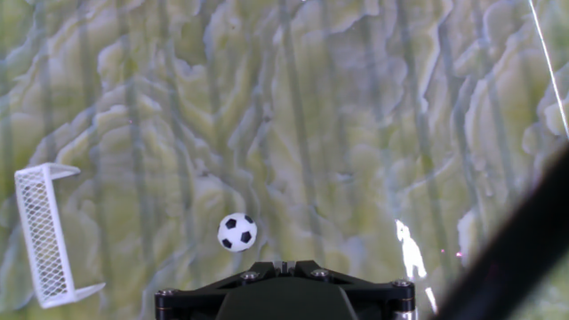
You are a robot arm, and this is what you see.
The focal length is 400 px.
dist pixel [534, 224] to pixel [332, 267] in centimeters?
Measured in 3D, the distance from pixel [534, 224] to pixel [332, 267] is 20.6cm.
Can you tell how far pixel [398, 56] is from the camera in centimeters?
From the viewpoint of this photo, pixel [398, 56] is 41.1cm away.
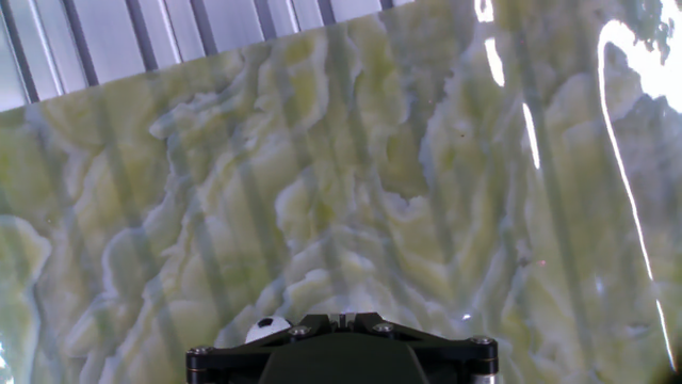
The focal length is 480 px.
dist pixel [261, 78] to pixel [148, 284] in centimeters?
Measured in 3D, the distance from pixel [261, 78] to pixel [148, 284] is 15.8cm.
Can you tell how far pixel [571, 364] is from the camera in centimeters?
From the viewpoint of this photo, pixel [571, 364] is 34.5cm away.
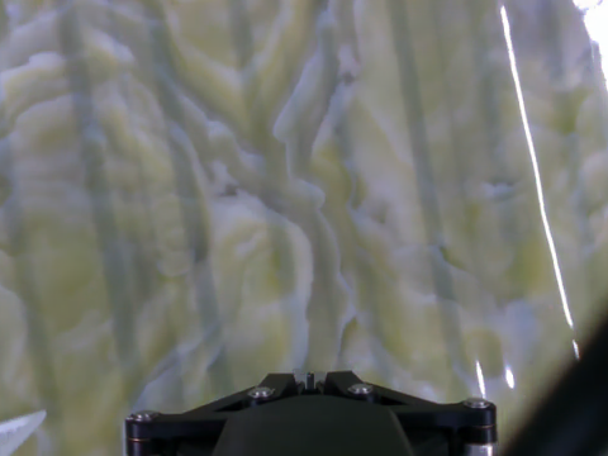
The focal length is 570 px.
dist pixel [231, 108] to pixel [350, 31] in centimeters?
Measured in 3D, the distance from pixel [231, 108] to pixel [350, 31] is 7.1cm.
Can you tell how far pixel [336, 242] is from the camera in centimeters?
From the viewpoint of this photo, pixel [336, 242] is 29.0cm away.
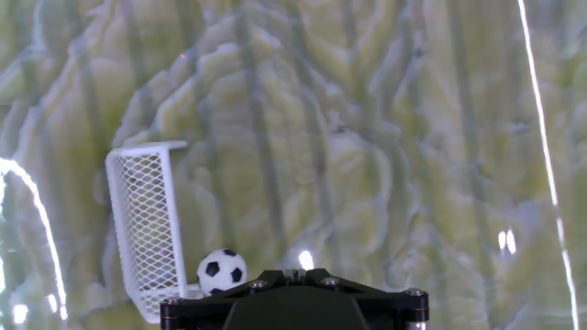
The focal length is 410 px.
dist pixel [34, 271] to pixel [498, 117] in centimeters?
Measured in 3D, the distance from pixel [34, 271] to pixel [498, 117] is 37.8cm.
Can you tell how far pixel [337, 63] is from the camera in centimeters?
From the viewpoint of this photo, pixel [337, 63] is 31.5cm away.
